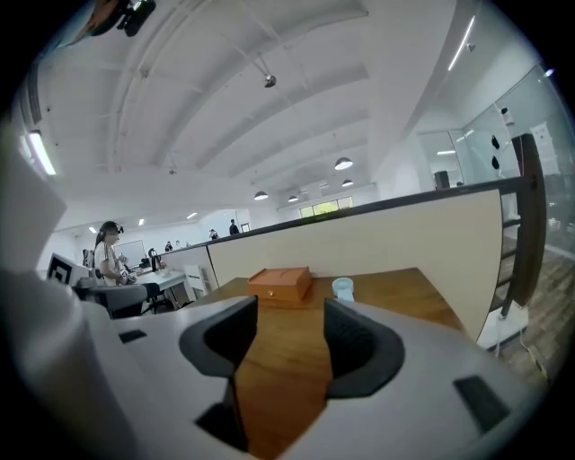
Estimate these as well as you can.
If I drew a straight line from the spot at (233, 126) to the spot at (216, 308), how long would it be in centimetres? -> 393.1
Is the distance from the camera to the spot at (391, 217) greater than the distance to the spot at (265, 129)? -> No
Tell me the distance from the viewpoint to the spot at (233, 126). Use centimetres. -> 268.3
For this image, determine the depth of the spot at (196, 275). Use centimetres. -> 104.8
